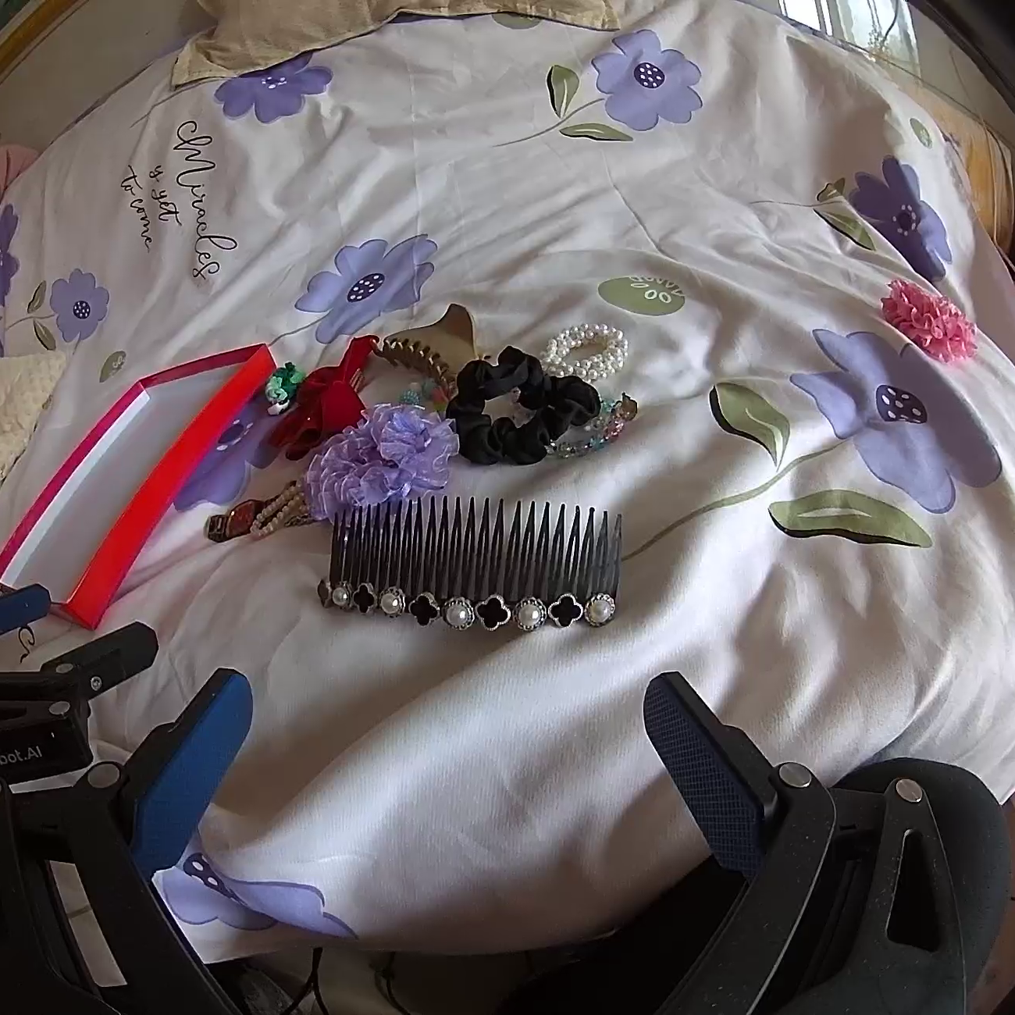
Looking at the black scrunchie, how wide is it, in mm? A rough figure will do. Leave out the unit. 59
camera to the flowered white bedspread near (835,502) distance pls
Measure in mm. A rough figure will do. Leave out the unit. 169
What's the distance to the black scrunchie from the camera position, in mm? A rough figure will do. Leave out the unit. 234
